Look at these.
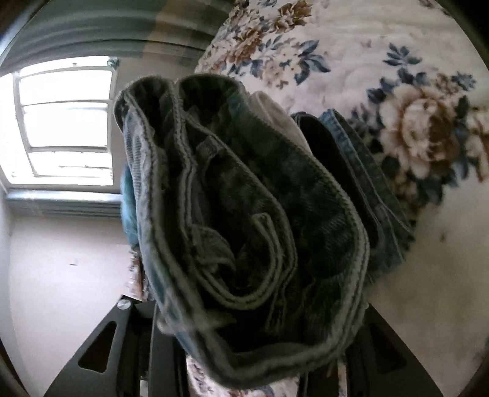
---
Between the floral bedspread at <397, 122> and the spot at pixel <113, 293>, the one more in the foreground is the floral bedspread at <397, 122>.
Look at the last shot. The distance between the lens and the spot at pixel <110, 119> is 1.03 meters.
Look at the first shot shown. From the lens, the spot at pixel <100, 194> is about 1.77 meters away.
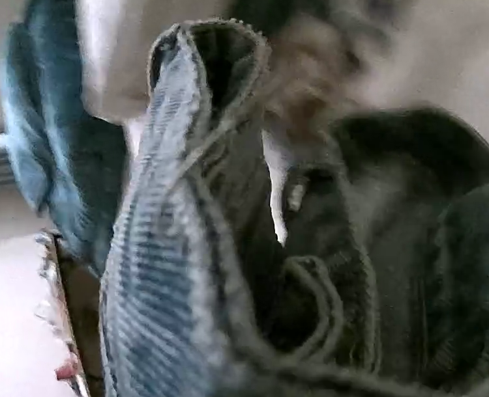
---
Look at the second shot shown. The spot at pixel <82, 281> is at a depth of 2.00 meters.
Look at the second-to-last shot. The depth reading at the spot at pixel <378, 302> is 0.13 meters.
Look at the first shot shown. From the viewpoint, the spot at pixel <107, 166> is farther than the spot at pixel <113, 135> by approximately 0.47 meters.
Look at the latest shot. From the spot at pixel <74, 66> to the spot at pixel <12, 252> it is 1.80 meters.
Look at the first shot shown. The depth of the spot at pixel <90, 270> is 1.60 meters.
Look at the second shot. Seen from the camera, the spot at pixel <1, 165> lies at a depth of 2.15 meters.
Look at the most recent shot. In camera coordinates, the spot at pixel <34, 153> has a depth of 1.03 meters.
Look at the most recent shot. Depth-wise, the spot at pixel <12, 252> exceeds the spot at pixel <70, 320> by 0.39 meters.
